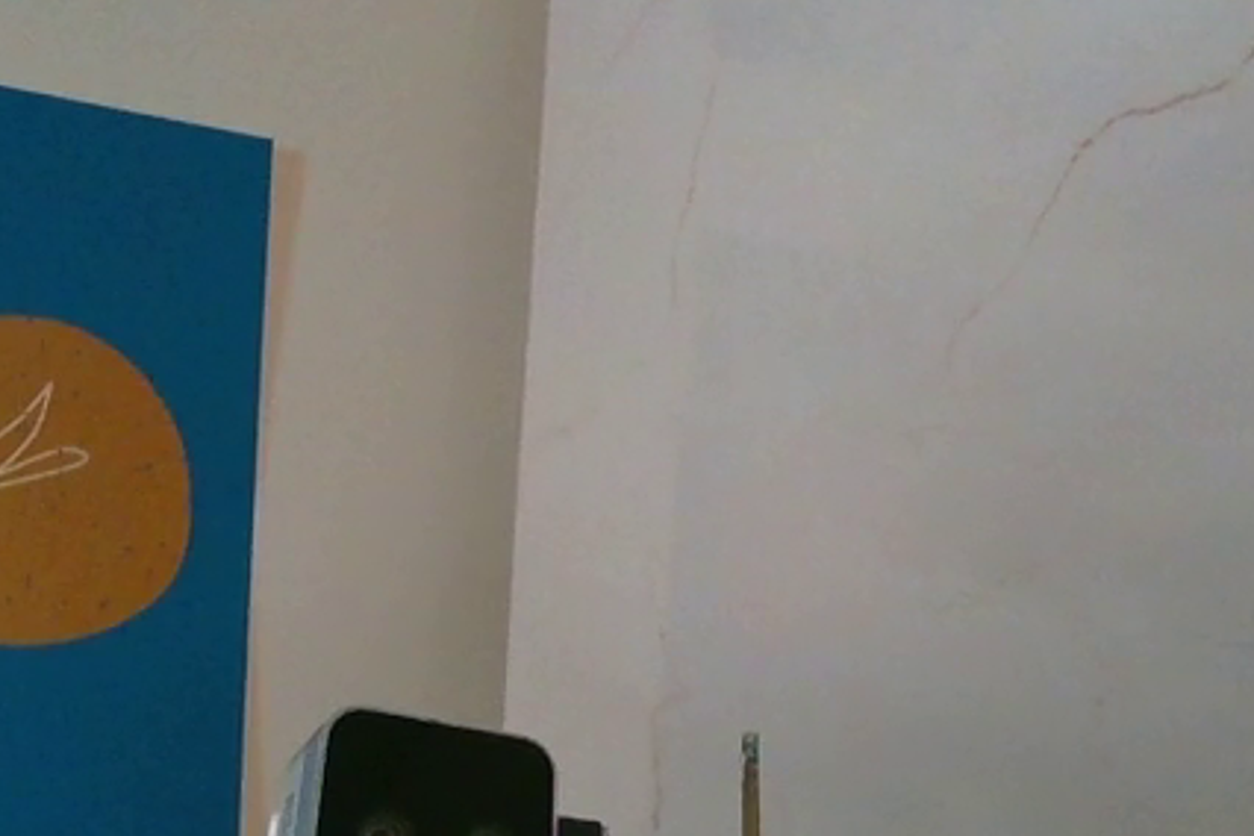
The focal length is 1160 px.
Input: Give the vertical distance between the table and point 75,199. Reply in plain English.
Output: Point 75,199 is 21.6 centimetres above the table.
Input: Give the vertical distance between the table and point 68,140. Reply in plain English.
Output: Measured up from the table, point 68,140 is at 22.1 centimetres.
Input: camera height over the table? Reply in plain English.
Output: The camera is 19.6 centimetres above the table.
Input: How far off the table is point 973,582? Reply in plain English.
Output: Relative to the table, the height of point 973,582 is 0.0 centimetres.
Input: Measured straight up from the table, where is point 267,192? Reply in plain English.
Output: Measured up from the table, point 267,192 is at 12.9 centimetres.
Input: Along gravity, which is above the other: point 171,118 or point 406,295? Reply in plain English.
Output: The one that's higher is point 171,118.
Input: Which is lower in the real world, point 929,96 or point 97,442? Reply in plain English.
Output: Of point 929,96 and point 97,442, point 929,96 is lower.
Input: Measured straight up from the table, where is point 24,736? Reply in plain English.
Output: Measured up from the table, point 24,736 is at 22.9 centimetres.
